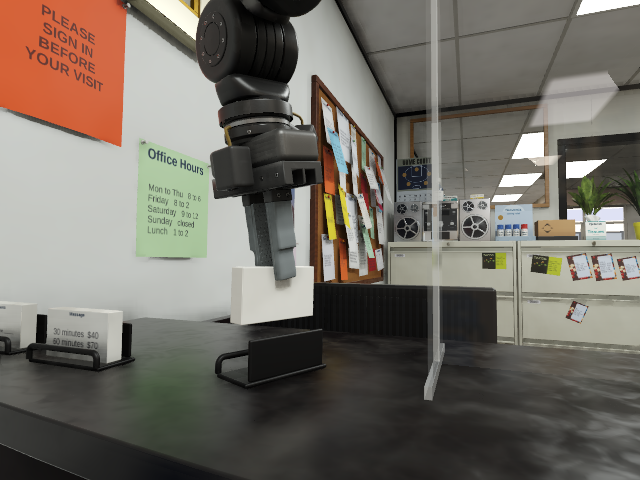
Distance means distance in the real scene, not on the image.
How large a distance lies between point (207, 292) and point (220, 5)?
2.393ft

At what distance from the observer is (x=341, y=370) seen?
39.3 centimetres

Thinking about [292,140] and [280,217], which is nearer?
[292,140]

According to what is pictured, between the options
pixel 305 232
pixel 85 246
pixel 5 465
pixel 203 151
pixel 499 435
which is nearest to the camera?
pixel 499 435

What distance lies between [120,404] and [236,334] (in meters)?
0.284

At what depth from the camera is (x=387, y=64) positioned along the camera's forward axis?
8.546 feet

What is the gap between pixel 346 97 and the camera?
2.085m

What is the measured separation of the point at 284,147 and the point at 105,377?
0.267 metres

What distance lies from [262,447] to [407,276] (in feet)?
8.940

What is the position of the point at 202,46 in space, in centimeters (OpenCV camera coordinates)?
(-10.6, -17.5, 35.5)

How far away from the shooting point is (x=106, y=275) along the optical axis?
68.9 cm

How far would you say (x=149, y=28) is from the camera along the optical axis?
2.590ft

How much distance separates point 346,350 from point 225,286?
613mm

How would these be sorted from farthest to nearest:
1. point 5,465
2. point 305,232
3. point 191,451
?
point 305,232 > point 5,465 > point 191,451

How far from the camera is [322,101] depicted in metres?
1.680

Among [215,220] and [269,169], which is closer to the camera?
[269,169]

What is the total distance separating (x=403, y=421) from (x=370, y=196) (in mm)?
2309

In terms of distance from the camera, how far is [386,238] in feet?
10.074

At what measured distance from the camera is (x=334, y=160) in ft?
6.059

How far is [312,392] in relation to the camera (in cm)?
32.7

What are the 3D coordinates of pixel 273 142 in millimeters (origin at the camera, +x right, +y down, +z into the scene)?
(-39, -81, 326)

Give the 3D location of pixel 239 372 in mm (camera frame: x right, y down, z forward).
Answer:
(-76, 124, 369)

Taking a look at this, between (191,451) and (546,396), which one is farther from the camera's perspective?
(546,396)
